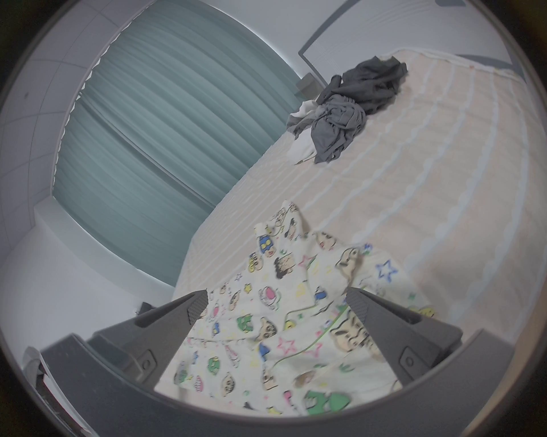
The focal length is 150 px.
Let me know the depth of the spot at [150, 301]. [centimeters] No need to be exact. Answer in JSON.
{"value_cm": 156}
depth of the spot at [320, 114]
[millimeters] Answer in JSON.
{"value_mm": 375}
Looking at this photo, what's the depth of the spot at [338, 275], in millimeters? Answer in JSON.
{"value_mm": 170}
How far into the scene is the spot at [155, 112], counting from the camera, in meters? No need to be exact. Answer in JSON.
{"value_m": 1.01}
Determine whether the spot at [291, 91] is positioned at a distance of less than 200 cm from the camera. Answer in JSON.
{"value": true}
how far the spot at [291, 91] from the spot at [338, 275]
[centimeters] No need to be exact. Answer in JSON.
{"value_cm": 179}
